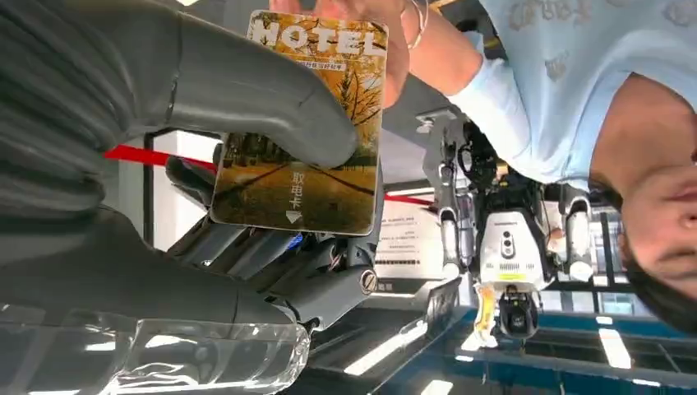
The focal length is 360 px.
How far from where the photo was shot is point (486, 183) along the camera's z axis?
184.2cm

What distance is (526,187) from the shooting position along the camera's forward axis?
1785 mm

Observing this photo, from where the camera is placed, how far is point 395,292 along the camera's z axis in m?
8.11

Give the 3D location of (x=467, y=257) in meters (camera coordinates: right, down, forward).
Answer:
(0.625, 0.300, 1.876)

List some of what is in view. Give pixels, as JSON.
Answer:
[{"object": "hotel card", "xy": [320, 197]}]

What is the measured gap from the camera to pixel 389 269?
823.0 centimetres

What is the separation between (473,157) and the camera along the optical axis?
1925 millimetres

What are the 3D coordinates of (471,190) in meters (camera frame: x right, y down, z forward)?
(0.654, -0.053, 1.900)

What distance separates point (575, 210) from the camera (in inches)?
64.49

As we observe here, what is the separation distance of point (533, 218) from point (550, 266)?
236 mm

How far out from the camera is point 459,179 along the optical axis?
1.95 meters

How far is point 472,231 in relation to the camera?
6.143 feet
